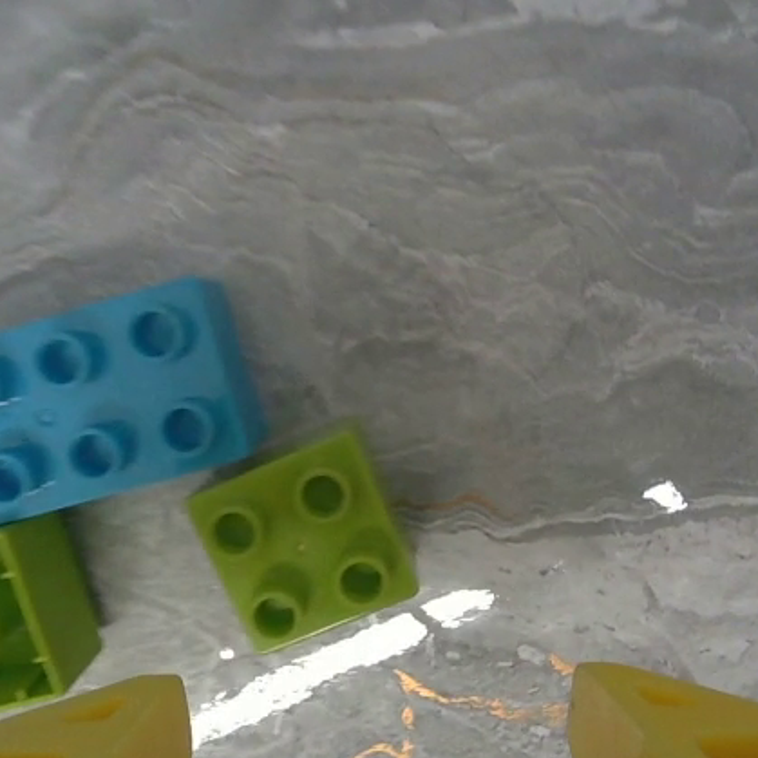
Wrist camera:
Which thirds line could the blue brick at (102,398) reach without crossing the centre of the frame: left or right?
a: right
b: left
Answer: b
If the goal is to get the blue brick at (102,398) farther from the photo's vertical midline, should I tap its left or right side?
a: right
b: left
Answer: a
